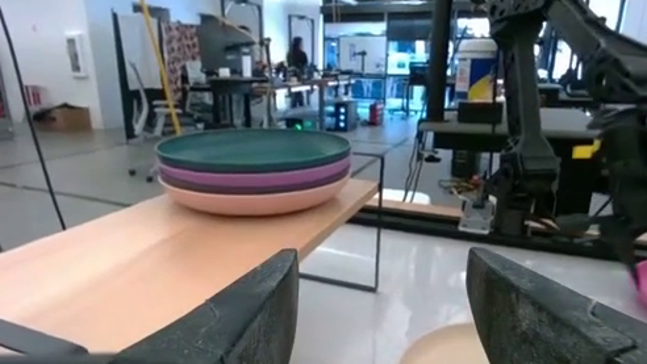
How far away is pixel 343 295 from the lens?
1.823ft

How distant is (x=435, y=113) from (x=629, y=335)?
45.17 inches

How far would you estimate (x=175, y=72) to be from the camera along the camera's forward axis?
181.31 inches

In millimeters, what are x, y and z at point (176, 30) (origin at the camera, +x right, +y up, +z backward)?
(-1524, 1575, -4579)

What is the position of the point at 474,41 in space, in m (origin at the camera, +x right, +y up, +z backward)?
(0.441, 0.411, -1.239)

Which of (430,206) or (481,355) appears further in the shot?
(430,206)

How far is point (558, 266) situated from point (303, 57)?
15.906ft

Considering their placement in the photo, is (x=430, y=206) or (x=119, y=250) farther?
(x=430, y=206)

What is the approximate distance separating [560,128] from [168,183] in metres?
0.967

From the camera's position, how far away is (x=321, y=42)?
17.721ft

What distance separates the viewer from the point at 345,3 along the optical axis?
5282 millimetres

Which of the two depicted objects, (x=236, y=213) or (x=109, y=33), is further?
(x=109, y=33)

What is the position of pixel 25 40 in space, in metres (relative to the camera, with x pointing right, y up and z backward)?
(-3.766, 1.794, -5.616)

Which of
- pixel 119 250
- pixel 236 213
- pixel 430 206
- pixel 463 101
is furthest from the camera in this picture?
pixel 463 101

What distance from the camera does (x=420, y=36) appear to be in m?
4.933

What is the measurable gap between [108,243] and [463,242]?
22.13 inches

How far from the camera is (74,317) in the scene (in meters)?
0.248

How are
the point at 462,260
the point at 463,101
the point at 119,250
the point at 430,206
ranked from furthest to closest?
the point at 463,101, the point at 430,206, the point at 462,260, the point at 119,250

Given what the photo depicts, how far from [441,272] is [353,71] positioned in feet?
15.589

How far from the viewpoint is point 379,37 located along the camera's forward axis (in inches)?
198.30

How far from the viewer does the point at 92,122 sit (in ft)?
19.041

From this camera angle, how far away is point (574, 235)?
2.293 feet

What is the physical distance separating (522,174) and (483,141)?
17.87 inches
